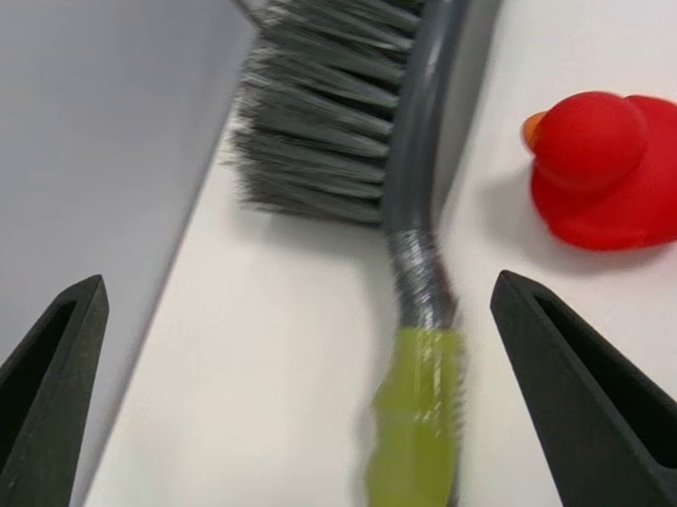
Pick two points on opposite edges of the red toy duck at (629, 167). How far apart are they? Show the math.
Actual size ≈ 4.4 cm
Endpoints: (619, 96), (641, 246)
Size in the image = √((641 - 619)² + (246 - 96)²) = 152 px
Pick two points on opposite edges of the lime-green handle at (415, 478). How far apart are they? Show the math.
Actual size ≈ 2.7 cm
Endpoints: (367, 473), (451, 483)
Size in the image = √((451 - 367)² + (483 - 473)²) = 85 px
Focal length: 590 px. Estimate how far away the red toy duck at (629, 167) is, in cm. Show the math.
Depth = focal length × actual size / size in the image = 590 × 4.4 / 152 = 17.1 cm
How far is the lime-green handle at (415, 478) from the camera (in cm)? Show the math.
Depth = focal length × actual size / size in the image = 590 × 2.7 / 85 = 18.7 cm
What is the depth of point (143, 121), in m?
0.260
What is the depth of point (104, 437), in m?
0.300
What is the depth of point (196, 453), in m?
0.268
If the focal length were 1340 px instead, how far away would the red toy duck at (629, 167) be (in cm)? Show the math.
Depth = focal length × actual size / size in the image = 1340 × 4.4 / 152 = 38.8 cm
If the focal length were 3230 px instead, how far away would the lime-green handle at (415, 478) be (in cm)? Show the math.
Depth = focal length × actual size / size in the image = 3230 × 2.7 / 85 = 102.6 cm
